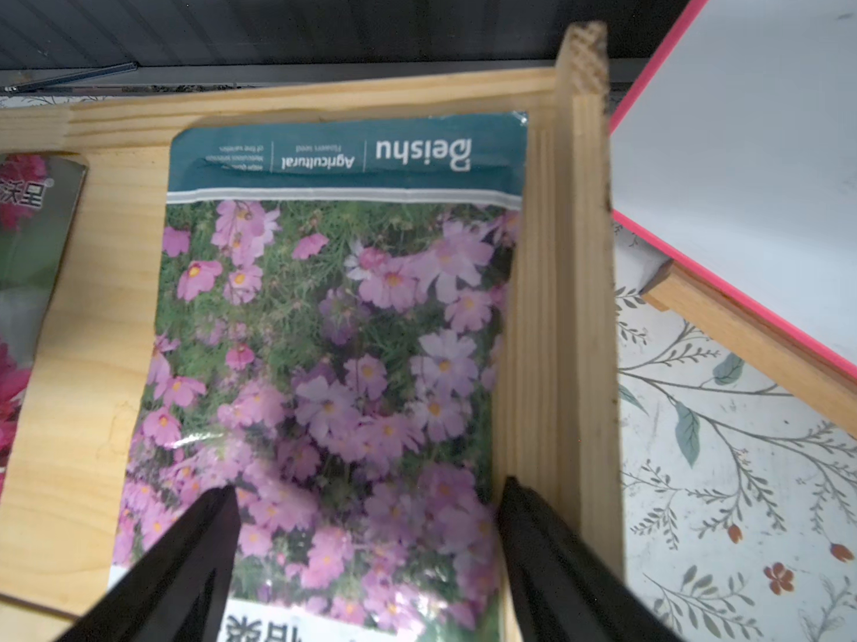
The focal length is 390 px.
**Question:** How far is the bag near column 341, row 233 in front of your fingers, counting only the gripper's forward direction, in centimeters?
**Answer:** Approx. 4.6 cm

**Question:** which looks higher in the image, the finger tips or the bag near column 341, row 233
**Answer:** The bag near column 341, row 233

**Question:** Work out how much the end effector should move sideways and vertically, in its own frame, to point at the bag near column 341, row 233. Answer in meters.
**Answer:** Left: 0.010 m; up: 0.050 m

